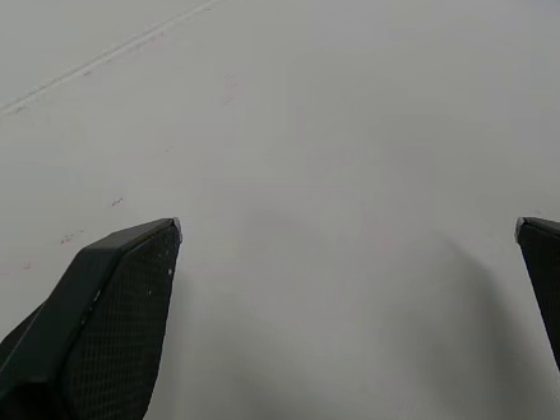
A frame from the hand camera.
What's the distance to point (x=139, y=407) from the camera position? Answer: 7.9 cm
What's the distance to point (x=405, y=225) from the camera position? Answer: 12.2 cm
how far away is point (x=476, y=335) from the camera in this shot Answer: 10.4 cm
